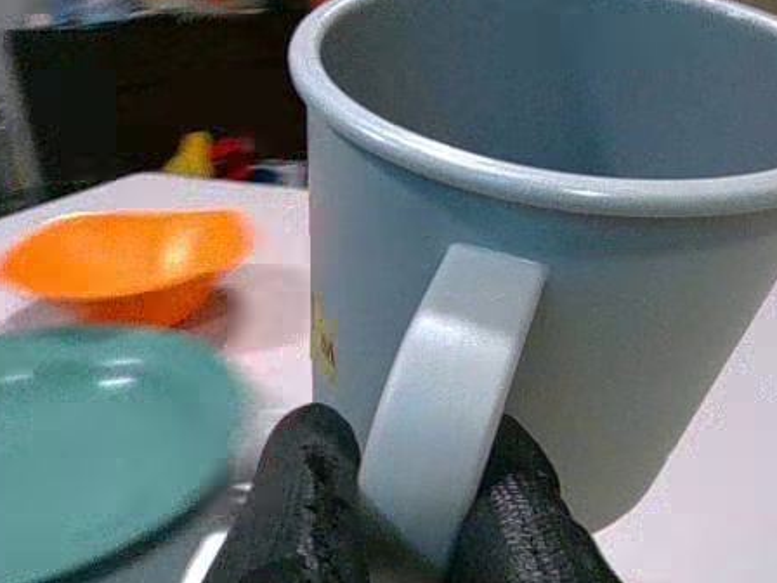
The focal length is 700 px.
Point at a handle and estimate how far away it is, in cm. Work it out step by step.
Pixel: (436, 422)
Edges: (387, 383), (499, 420)
Size in the image = sqrt((499 - 387)^2 + (420 - 383)^2) = 118 px
True size ≈ 1.2 cm
Distance from the camera = focal length * true size / size in the image = 700 * 1.2 / 118 = 7.1 cm
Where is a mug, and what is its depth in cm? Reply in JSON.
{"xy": [590, 124], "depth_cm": 14.9}
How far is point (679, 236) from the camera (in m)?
0.083
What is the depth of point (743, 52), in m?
0.122
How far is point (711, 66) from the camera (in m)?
0.127
